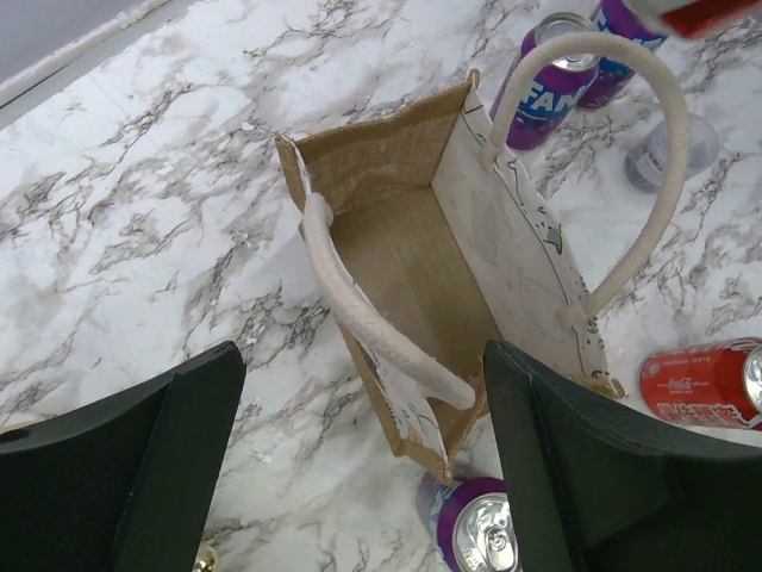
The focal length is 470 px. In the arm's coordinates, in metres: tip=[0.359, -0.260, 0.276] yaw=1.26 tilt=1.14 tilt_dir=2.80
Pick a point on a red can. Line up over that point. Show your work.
Red can: at (707, 384)
Going straight down, the gripper lands at: (361, 355)
Gap right in the picture ≈ 0.255 m
Gap up in the picture ≈ 0.001 m
Picture right, in the arm's axes = (cos(yaw), sin(yaw)) = (cos(1.26), sin(1.26)) = (0.306, 0.952)
Picture up, in the arm's axes = (-sin(yaw), cos(yaw)) = (-0.952, 0.306)
Move = gap right × picture right + gap up × picture up = 0.255 × (0.306, 0.952) + 0.001 × (-0.952, 0.306) = (0.077, 0.243) m
Target = tip + move = (0.359, -0.260) + (0.077, 0.243) = (0.436, -0.017) m
Distance to move = √(0.077² + 0.243²) = 0.255 m
Lined up before moving (within 0.02 m)? 0.255 ≥ 0.02, so no
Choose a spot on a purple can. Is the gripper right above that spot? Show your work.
Purple can: at (620, 24)
Going straight down, the gripper lands at: (361, 355)
Gap right in the picture ≈ 0.214 m
Gap up in the picture ≈ 0.287 m
Picture right, in the arm's axes = (cos(yaw), sin(yaw)) = (cos(1.26), sin(1.26)) = (0.306, 0.952)
Picture up, in the arm's axes = (-sin(yaw), cos(yaw)) = (-0.952, 0.306)
Move = gap right × picture right + gap up × picture up = 0.214 × (0.306, 0.952) + 0.287 × (-0.952, 0.306) = (-0.208, 0.292) m
Target = tip + move = (0.359, -0.260) + (-0.208, 0.292) = (0.151, 0.032) m
Distance to move = √((-0.208)² + 0.292²) = 0.359 m
Lined up (within 0.02 m)? 0.359 ≥ 0.02, so no
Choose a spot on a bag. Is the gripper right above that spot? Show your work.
Bag: at (443, 259)
Going straight down, the gripper lands at: (361, 355)
Gap right in the picture ≈ 0.083 m
Gap up in the picture ≈ 0.120 m
Picture right, in the arm's axes = (cos(yaw), sin(yaw)) = (cos(1.26), sin(1.26)) = (0.306, 0.952)
Picture up, in the arm's axes = (-sin(yaw), cos(yaw)) = (-0.952, 0.306)
Move = gap right × picture right + gap up × picture up = 0.083 × (0.306, 0.952) + 0.120 × (-0.952, 0.306) = (-0.089, 0.116) m
Target = tip + move = (0.359, -0.260) + (-0.089, 0.116) = (0.270, -0.144) m
Distance to move = √((-0.089)² + 0.116²) = 0.146 m
Lined up (within 0.02 m)? 0.146 ≥ 0.02, so no
